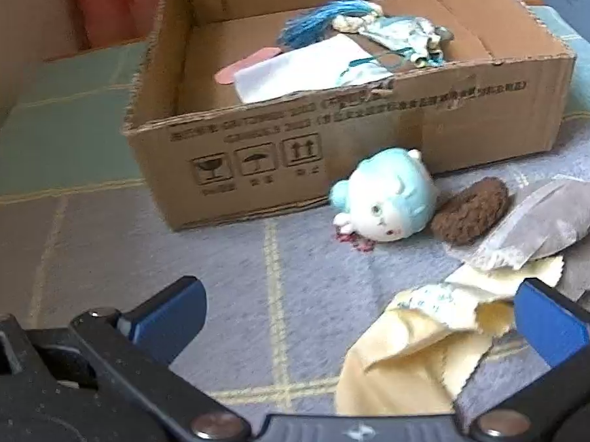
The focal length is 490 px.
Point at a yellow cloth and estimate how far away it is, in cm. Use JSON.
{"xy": [410, 354], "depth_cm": 19.9}
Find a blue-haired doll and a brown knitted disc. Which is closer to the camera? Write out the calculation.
Blue-haired doll: at (380, 29), depth ≈ 37.1 cm
Brown knitted disc: at (470, 211), depth ≈ 23.2 cm
Depths: 23.2 < 37.1
Answer: brown knitted disc
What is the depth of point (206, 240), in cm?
26.7
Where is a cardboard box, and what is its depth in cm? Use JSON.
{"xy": [353, 145], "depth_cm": 25.9}
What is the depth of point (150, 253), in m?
0.261
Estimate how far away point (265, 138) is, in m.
0.241
